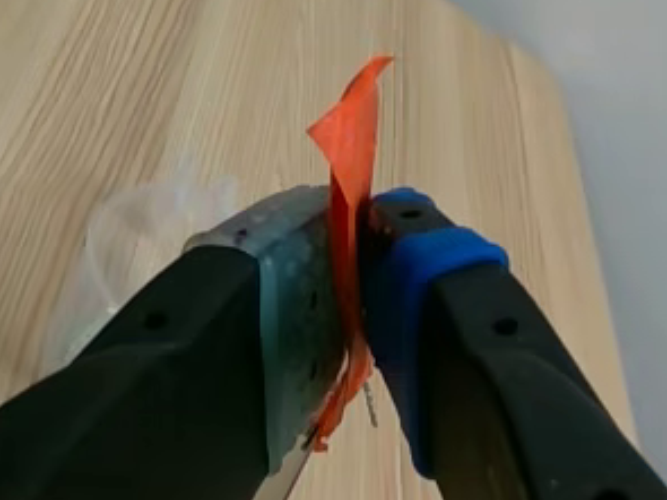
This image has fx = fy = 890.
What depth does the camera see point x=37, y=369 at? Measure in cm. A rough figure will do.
About 44 centimetres
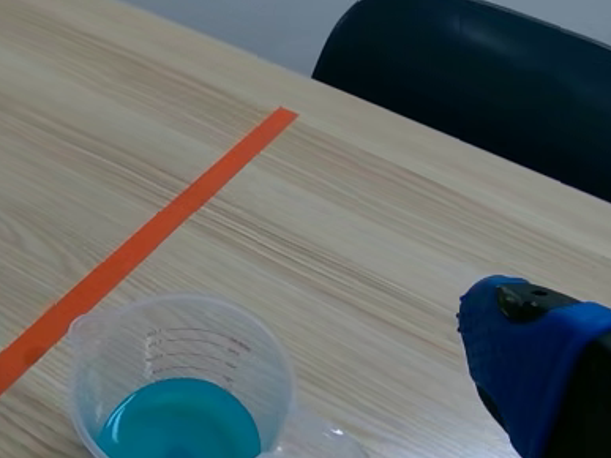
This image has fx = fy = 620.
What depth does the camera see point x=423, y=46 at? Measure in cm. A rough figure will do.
About 60 centimetres
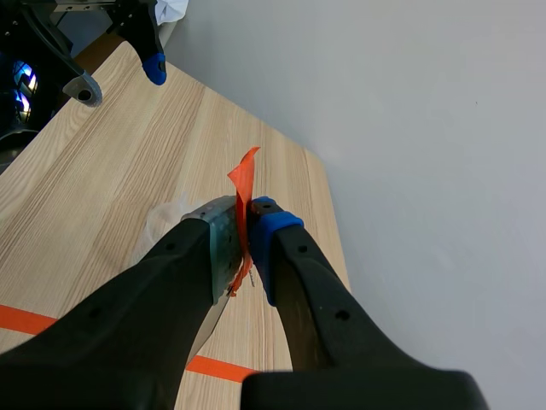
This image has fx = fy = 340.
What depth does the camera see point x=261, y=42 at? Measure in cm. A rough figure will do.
About 95 centimetres
